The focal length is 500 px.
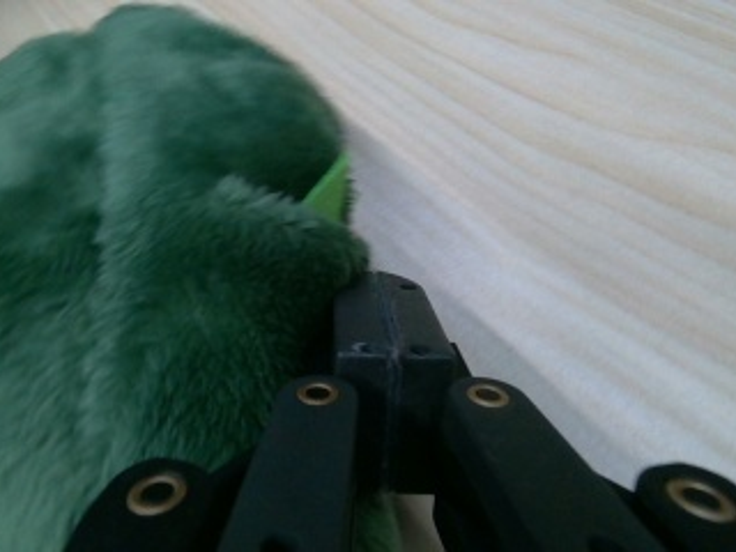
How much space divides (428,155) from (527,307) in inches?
2.13

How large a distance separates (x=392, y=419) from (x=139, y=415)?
1.58 inches

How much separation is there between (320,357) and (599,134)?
10.9 cm

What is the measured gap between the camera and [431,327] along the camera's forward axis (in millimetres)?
82

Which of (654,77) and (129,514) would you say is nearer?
(129,514)

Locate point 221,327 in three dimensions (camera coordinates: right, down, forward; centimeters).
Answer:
(-2.5, 0.9, 8.4)

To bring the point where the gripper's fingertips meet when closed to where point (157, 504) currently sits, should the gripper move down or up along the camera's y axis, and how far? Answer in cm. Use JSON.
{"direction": "down", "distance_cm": 1.8}

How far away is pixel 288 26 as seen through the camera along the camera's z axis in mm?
187

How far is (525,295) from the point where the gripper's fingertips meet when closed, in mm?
43

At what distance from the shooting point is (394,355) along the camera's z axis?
0.245ft

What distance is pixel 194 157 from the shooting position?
0.335ft

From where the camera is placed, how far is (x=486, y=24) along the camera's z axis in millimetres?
173

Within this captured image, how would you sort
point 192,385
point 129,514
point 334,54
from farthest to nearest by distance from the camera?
point 334,54, point 192,385, point 129,514

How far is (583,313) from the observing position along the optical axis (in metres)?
0.12

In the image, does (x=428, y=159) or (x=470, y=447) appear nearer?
(x=470, y=447)

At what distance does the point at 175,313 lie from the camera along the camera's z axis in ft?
0.27

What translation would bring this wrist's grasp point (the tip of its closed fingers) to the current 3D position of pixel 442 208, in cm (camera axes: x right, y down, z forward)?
(2.2, -2.5, 3.0)

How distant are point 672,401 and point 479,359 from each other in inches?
1.60

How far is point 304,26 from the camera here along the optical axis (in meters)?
0.19

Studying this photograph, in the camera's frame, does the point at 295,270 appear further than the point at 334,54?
No

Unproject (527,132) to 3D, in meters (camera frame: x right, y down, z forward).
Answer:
(0.046, -0.042, 0.150)

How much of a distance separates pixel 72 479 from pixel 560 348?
0.340 feet

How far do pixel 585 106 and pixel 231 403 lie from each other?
133 mm

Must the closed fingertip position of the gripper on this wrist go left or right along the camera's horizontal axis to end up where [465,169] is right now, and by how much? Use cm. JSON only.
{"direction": "right", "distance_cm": 2.9}

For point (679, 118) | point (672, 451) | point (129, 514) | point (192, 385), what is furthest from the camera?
point (679, 118)

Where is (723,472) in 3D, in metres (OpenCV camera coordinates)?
(0.071, 0.039, 0.106)

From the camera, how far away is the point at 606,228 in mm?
133
